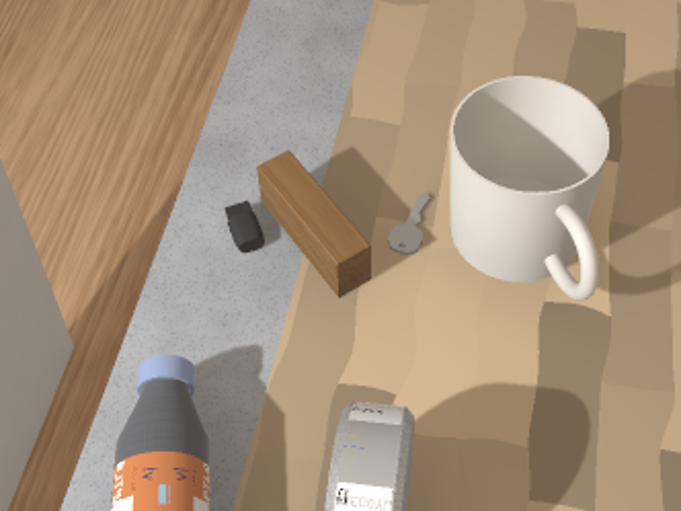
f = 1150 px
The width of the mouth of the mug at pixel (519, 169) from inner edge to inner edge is 87 mm.
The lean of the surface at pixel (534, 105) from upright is 2°.
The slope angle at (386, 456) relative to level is 1°.
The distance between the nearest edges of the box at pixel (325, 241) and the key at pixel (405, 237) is 23 mm.
